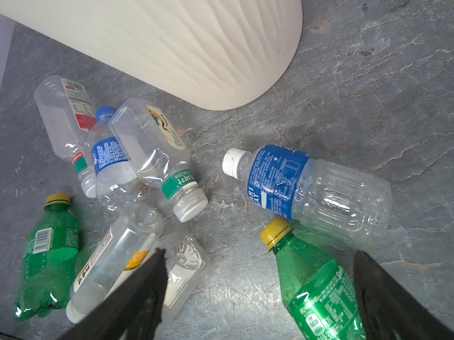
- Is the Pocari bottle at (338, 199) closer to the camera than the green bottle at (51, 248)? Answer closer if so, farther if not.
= closer
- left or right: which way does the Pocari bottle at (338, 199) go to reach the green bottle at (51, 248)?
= left
